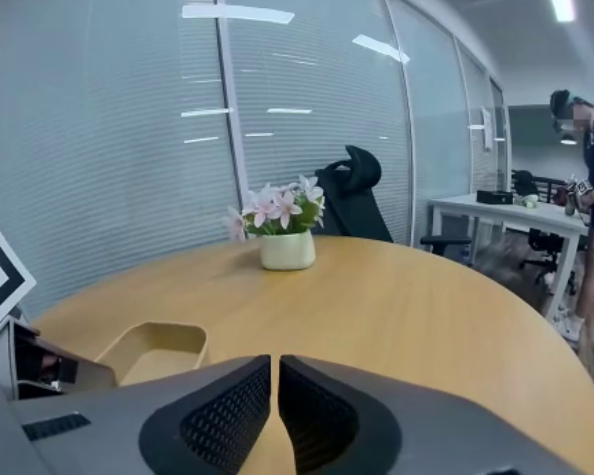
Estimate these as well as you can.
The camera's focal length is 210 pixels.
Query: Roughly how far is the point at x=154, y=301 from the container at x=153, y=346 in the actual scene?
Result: 0.182 m
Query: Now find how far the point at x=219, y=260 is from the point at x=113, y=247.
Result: 0.465 m
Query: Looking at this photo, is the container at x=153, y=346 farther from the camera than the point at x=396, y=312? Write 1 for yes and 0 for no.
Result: 0
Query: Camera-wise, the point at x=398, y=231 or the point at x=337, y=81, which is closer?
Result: The point at x=337, y=81
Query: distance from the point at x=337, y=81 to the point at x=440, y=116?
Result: 1.006 m
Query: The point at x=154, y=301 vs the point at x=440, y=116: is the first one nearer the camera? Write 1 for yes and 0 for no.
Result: 1
